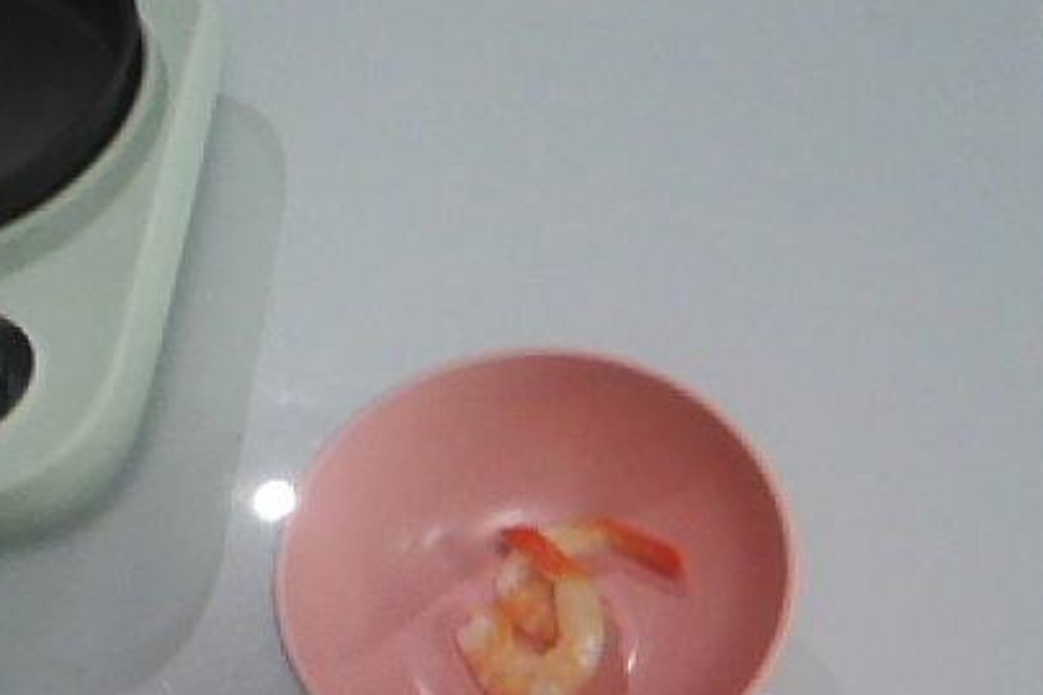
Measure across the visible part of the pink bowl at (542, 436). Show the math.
Real size ≈ 13.4 cm
Opposite edges: (283, 628), (781, 498)
Size in pixels = √((781 - 283)² + (628 - 498)²) = 515 px
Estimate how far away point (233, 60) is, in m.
0.528
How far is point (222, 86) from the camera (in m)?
0.521
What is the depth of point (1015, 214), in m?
0.457
